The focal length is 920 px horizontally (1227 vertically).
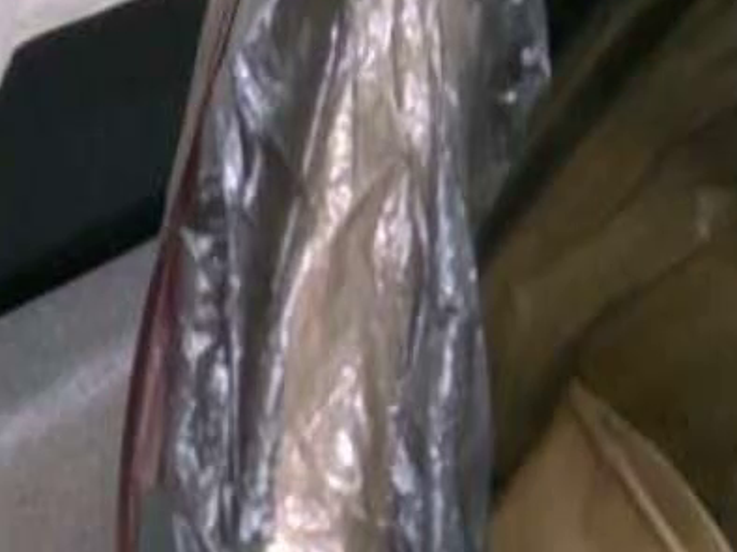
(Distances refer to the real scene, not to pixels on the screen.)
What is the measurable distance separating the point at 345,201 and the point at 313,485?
0.086 ft

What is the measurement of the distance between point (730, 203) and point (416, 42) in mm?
158

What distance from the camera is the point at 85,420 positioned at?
14.20 inches

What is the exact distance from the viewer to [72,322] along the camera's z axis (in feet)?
1.210

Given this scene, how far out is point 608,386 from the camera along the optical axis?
282 millimetres

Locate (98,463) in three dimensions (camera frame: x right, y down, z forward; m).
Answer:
(-0.116, 0.060, 0.377)

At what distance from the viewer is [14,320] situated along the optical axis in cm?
36.0

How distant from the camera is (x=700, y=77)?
221 mm

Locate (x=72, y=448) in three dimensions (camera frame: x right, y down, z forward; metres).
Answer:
(-0.123, 0.053, 0.361)

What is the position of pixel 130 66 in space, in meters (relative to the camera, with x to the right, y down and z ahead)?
(-0.092, -0.061, 0.350)

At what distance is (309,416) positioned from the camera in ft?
0.347

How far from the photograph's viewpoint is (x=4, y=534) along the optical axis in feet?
1.168

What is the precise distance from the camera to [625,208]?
248 millimetres

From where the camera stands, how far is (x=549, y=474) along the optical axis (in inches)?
10.86
